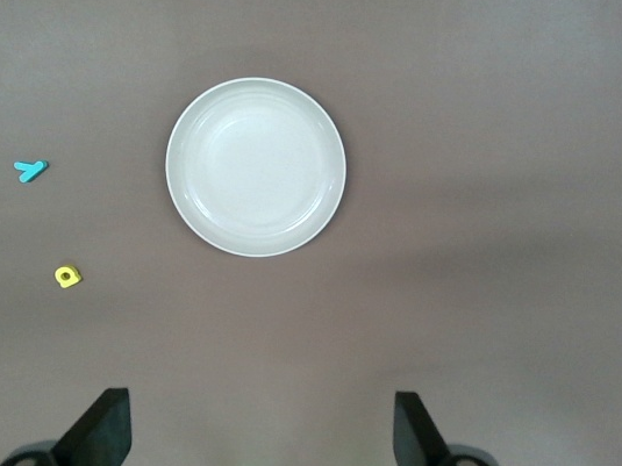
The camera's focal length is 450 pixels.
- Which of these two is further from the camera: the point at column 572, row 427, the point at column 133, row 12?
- The point at column 572, row 427
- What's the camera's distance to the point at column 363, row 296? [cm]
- Roughly 57.3 cm
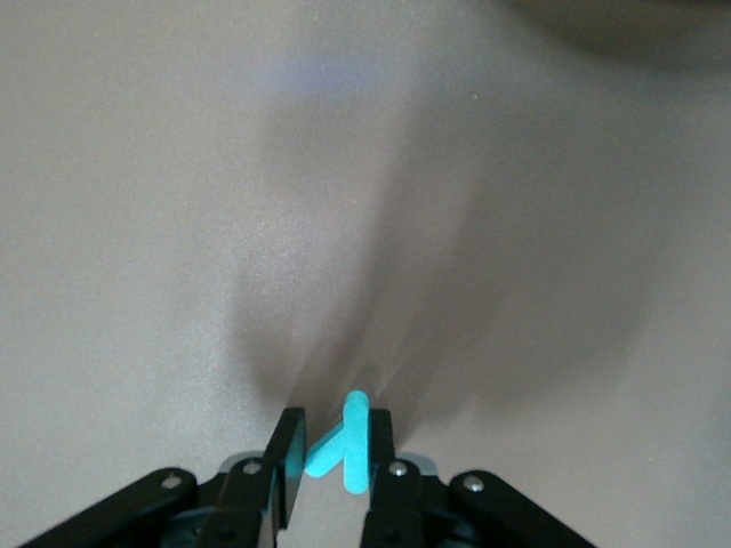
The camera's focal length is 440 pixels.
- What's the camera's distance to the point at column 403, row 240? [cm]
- Roughly 14.8 cm
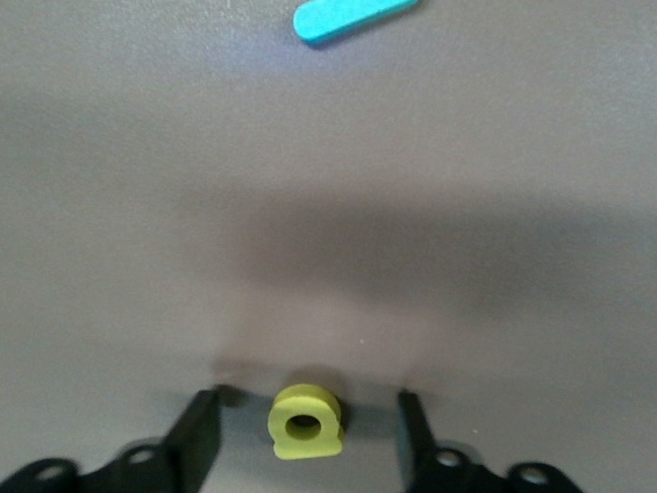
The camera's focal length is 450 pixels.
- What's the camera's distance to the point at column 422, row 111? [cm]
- Roughly 12.7 cm
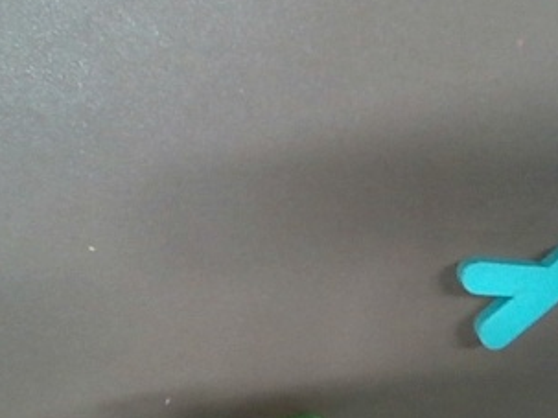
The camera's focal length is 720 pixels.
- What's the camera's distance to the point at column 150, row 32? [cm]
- Roughly 18.1 cm
